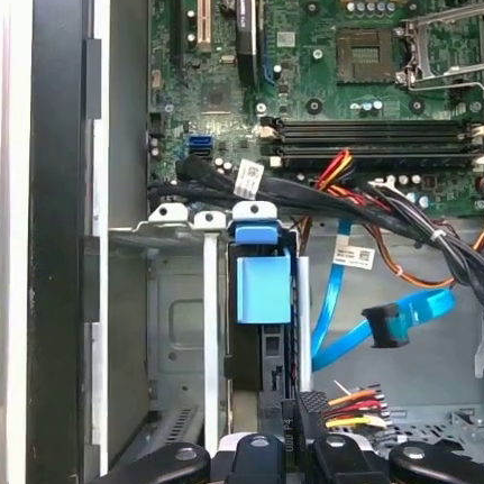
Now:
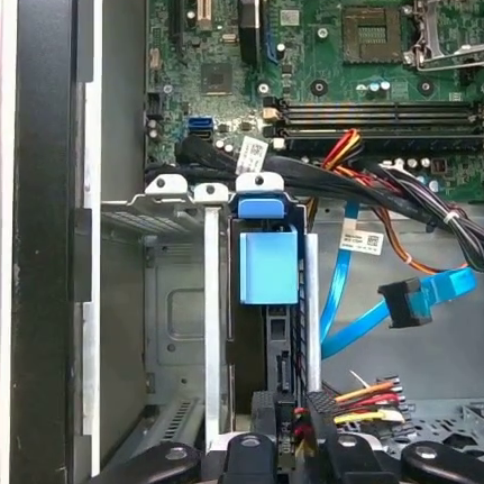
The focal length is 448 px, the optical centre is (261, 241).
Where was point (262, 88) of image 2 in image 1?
[259, 107]
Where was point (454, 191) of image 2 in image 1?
[444, 206]
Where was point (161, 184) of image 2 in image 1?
[163, 212]
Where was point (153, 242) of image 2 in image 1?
[155, 254]
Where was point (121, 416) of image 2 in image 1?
[126, 421]
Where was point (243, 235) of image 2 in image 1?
[239, 259]
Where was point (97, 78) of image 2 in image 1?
[104, 114]
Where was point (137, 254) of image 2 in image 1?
[140, 267]
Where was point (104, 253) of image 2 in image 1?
[110, 269]
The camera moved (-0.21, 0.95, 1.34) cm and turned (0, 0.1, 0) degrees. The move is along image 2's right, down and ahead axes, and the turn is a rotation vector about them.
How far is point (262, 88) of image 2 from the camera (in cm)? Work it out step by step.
In image 1: (259, 107)
Lens distortion: small
With the camera's turn undone = (259, 107) rotated by (0, -0.1, 0) degrees = (258, 107)
Shift in y = 107 - 88 = 19 px
Pixels from centre = 107 - 241 = -134 px
Depth = (focal length * move down - pixels from centre * move ahead) / shift = (448 * 0.95 - (-134) * 1.34) / 19 = (425.6 - (-179.56)) / 19 = 605.16 / 19 = 31.9 cm
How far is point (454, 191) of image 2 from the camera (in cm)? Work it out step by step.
In image 1: (444, 206)
Lens distortion: small
With the camera's turn undone = (444, 206) rotated by (0, -0.1, 0) degrees = (443, 206)
Shift in y = 206 - 191 = 15 px
Pixels from centre = 206 - 241 = -35 px
Depth = (focal length * move down - pixels from centre * move ahead) / shift = (448 * 0.95 - (-35) * 1.34) / 15 = (425.6 - (-46.9)) / 15 = 472.5 / 15 = 31.5 cm
